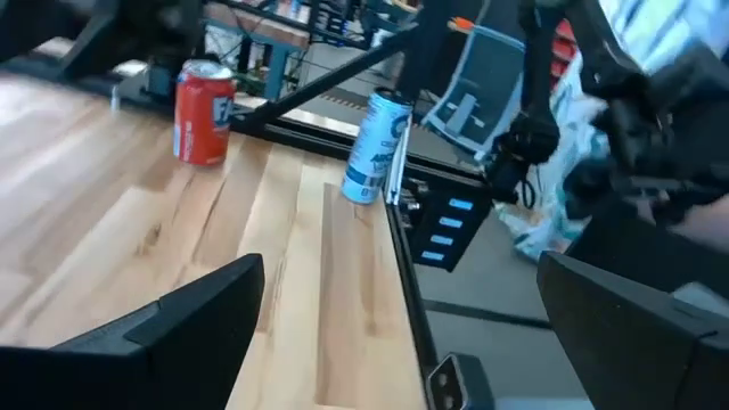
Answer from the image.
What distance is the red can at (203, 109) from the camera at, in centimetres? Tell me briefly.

From the viewpoint of this photo, the red can at (203, 109) is 43.9 cm away.

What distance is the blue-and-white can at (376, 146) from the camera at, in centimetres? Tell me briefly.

From the viewpoint of this photo, the blue-and-white can at (376, 146) is 49.3 cm away.

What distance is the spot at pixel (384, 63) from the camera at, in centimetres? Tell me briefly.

From the viewpoint of this photo, the spot at pixel (384, 63) is 56.3 cm away.

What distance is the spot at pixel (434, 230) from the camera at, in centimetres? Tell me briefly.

From the viewpoint of this photo, the spot at pixel (434, 230) is 73.2 cm away.

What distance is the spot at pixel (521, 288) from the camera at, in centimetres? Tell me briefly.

From the viewpoint of this photo, the spot at pixel (521, 288) is 210.0 cm away.

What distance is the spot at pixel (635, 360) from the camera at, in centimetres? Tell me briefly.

From the viewpoint of this photo, the spot at pixel (635, 360) is 7.2 cm away.

